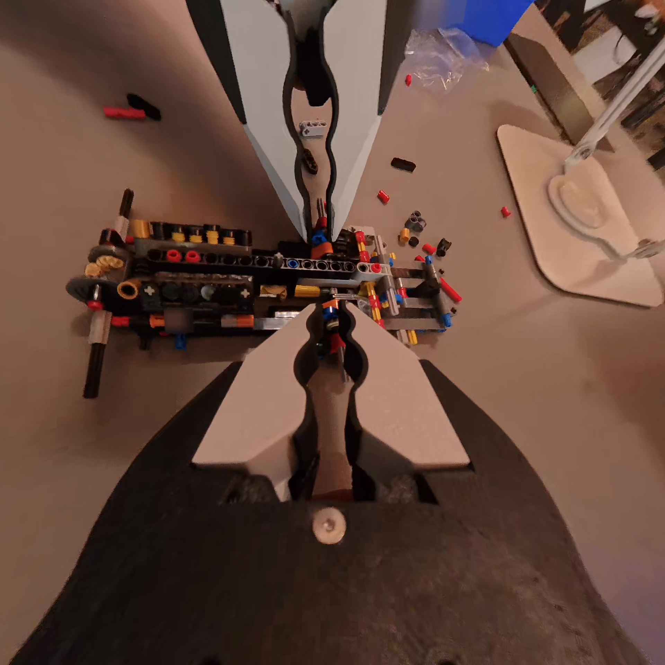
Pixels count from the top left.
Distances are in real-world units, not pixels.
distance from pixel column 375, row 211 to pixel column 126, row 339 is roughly 0.194 metres
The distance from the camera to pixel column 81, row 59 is 0.197 metres.
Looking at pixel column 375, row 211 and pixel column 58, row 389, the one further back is pixel column 375, row 211.
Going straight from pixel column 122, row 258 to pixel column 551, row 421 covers 0.283 metres.
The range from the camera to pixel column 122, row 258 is 0.131 metres.
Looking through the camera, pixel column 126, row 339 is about 0.145 metres away.
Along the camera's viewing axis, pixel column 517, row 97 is 0.377 metres out.
